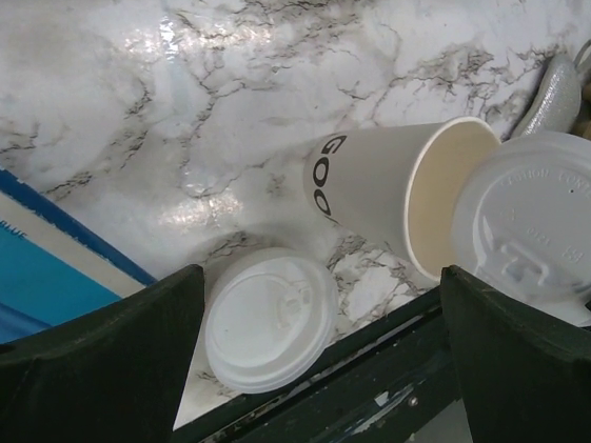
remaining stroke from the jaw tips to the cup seen at (387, 183) ... 6.6 cm
distance from fingertips to the lid seen at (270, 323) ... 13.5 cm
left or right from the gripper to the cup seen at (387, 183) ... Right
